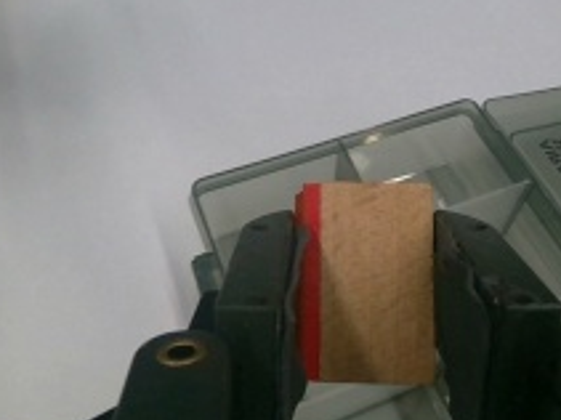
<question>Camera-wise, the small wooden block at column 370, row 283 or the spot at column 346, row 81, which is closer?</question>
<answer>Should be the small wooden block at column 370, row 283.</answer>
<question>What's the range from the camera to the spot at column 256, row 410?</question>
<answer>Roughly 73 mm from the viewpoint.</answer>
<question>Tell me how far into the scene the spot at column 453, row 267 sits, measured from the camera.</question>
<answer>About 82 mm.</answer>
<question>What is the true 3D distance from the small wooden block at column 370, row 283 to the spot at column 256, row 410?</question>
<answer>It comes to 28 mm.</answer>
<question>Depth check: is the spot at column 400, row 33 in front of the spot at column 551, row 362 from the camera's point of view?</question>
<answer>no</answer>
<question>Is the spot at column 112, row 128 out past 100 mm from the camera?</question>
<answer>yes</answer>
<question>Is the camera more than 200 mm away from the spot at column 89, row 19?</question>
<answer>yes</answer>
